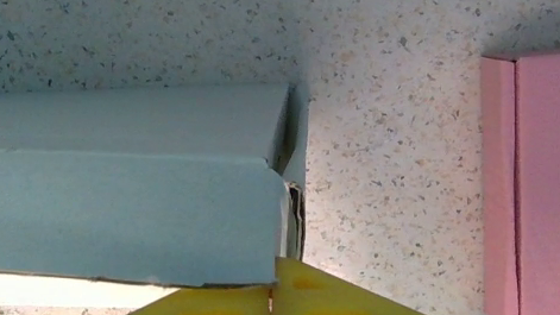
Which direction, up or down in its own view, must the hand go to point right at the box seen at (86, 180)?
Up.

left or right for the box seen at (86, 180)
Left.

